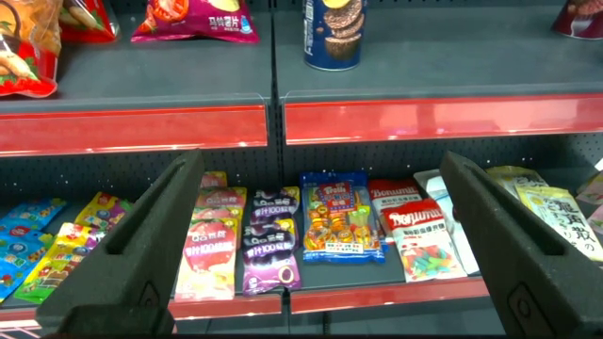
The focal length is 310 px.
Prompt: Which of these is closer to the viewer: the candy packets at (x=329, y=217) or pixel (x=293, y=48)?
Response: pixel (x=293, y=48)

